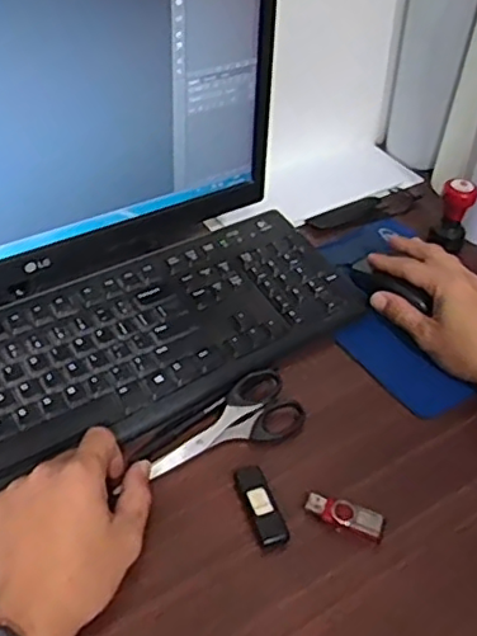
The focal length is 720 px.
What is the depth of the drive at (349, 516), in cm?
48.9
